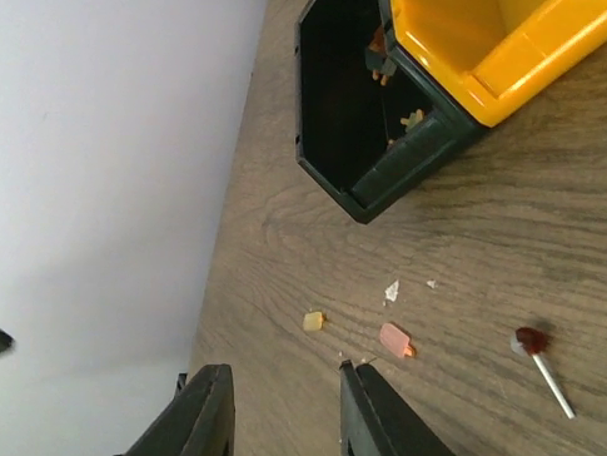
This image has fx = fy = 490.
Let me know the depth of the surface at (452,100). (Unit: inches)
Estimated at 10.1in.
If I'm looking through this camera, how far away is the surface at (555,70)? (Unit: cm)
Maybe 22.5cm.
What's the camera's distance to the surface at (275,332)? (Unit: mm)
Maybe 520mm.
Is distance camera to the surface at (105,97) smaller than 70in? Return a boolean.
True
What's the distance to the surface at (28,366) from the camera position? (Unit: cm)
Approximately 75.4cm.
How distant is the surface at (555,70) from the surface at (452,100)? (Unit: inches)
Just about 1.9in.
